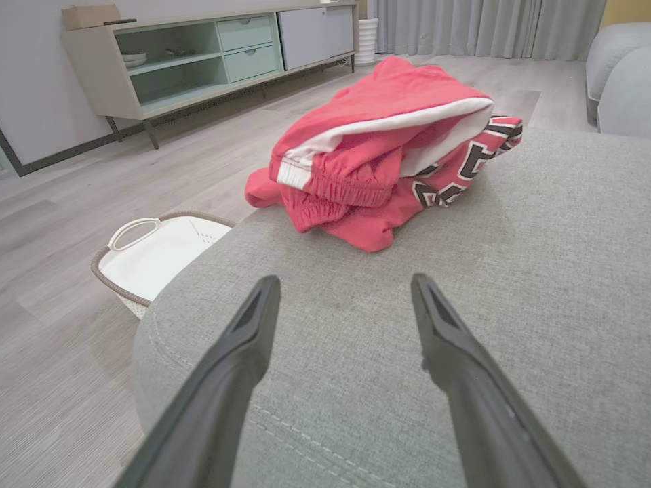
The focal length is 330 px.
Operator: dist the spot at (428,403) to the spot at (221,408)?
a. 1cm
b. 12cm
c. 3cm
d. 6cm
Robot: b.
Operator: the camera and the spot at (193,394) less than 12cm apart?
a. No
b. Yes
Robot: b.
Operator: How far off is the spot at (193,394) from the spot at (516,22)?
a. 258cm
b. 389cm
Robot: b.
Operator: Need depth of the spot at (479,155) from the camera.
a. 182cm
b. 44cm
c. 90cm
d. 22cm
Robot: d.
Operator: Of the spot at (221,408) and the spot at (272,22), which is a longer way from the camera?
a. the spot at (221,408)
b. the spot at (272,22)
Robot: b.
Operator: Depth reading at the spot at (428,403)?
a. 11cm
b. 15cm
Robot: b.
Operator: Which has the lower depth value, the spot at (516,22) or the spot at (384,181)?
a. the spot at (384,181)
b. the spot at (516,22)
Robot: a.
